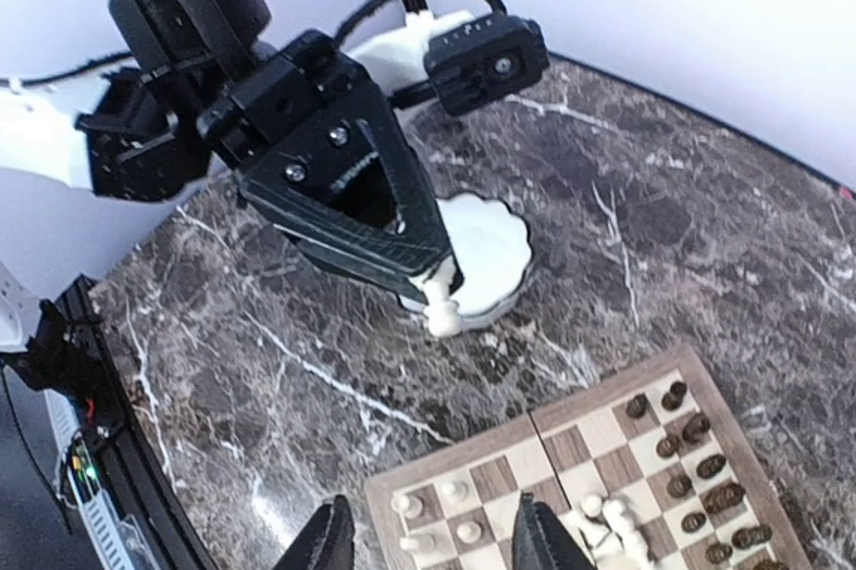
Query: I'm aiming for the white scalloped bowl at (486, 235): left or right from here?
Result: Should be right.
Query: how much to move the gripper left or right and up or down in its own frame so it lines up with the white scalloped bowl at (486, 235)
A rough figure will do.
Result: Move the gripper 0.05 m to the right and 0.10 m down.
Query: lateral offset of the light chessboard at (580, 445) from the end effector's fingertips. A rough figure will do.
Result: 0.11 m to the right, more or less.
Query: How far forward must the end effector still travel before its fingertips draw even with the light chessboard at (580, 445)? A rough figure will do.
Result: 0.20 m in the pointing direction.
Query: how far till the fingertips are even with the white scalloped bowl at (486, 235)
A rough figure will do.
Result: 0.41 m in the pointing direction.
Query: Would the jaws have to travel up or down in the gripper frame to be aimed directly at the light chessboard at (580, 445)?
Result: In the gripper's own frame, the vertical direction toward the light chessboard at (580, 445) is down.
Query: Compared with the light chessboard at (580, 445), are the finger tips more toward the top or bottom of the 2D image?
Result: The finger tips are nearer the bottom of the 2D image than the light chessboard at (580, 445).
